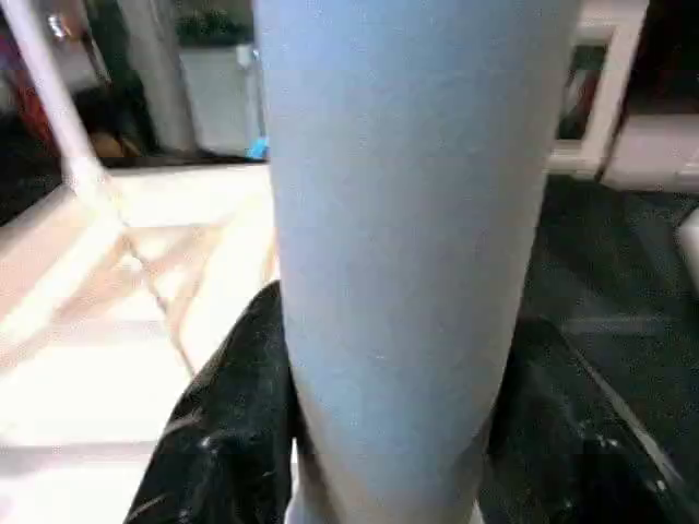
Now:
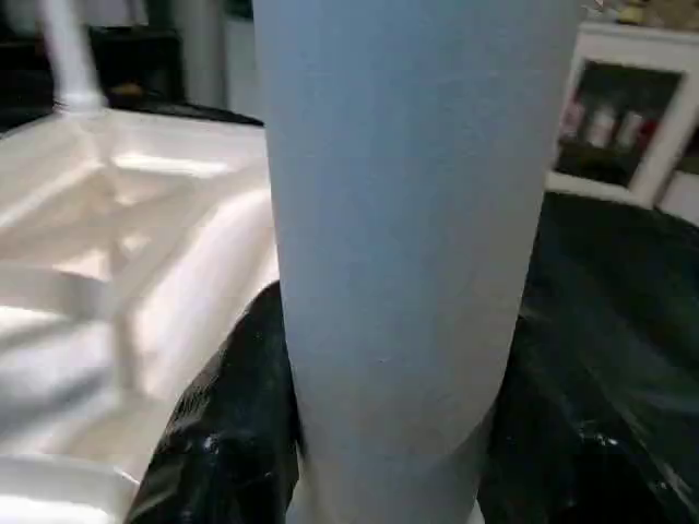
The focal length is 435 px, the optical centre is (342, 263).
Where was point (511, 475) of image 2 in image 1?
on the gripper
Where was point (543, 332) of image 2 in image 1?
on the gripper
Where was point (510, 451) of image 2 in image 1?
on the gripper
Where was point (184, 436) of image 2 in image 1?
on the gripper
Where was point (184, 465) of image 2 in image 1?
on the gripper
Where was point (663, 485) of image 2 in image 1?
on the gripper
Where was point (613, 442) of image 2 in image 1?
on the gripper
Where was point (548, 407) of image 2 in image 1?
on the gripper
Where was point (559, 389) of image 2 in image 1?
on the gripper
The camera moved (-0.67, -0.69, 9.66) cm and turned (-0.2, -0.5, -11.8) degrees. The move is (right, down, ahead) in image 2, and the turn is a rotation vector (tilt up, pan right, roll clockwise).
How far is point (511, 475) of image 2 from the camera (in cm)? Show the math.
In image 1: it moves with the camera, so can't triangulate
Depth ≈ 7.0 cm
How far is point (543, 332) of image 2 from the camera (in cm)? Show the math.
In image 1: it moves with the camera, so can't triangulate
Depth ≈ 7.2 cm
